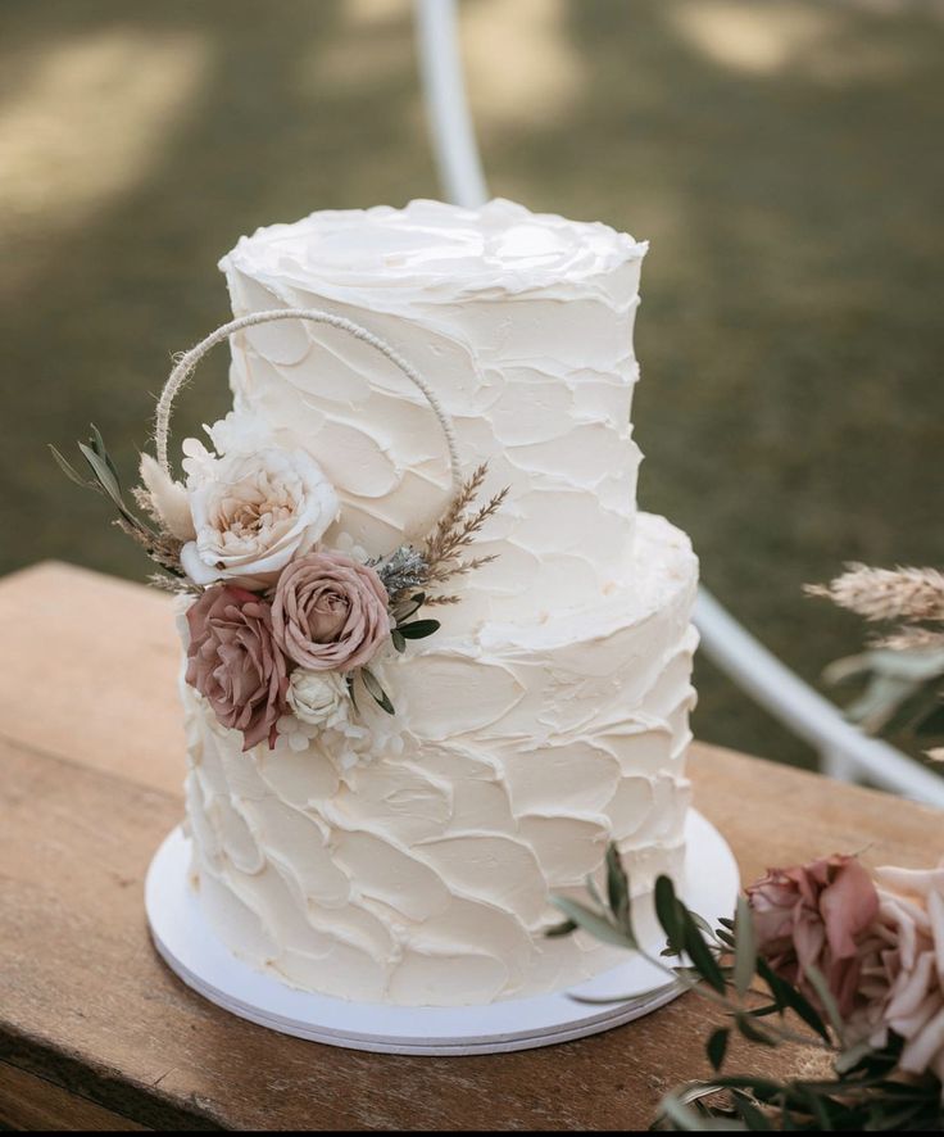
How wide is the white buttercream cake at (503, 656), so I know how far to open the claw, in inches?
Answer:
8.1in
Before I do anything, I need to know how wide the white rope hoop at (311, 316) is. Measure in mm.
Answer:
99mm
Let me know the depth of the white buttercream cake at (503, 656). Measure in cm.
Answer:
84.0cm
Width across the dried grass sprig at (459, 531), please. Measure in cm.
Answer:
2.5cm
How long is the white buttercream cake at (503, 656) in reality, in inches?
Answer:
12.7in
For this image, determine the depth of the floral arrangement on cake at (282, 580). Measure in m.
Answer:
0.797m
